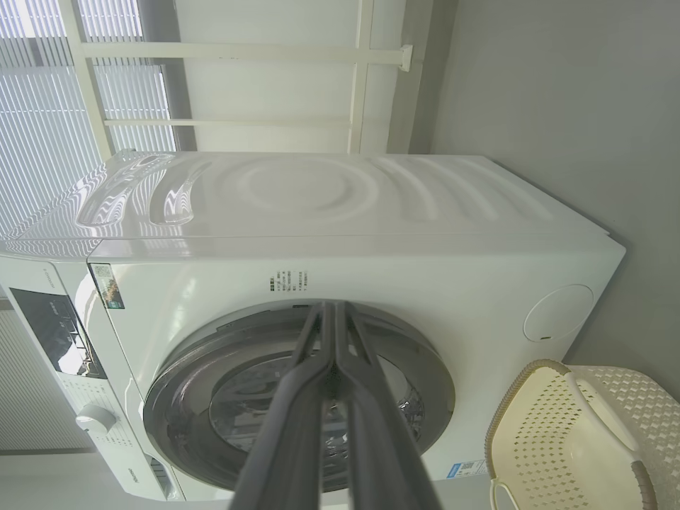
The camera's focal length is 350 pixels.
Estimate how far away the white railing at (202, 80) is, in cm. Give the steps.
Actual span ≈ 92.2 cm
Edges: (77, 80), (366, 80)
Span in pixels = 366 − 77 = 289 px
Distance = focal length × actual span ÷ span in pixels = 350 × 92.2 ÷ 289 = 111.7 cm
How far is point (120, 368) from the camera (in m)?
0.495
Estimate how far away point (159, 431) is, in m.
0.501
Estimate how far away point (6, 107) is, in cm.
123.8
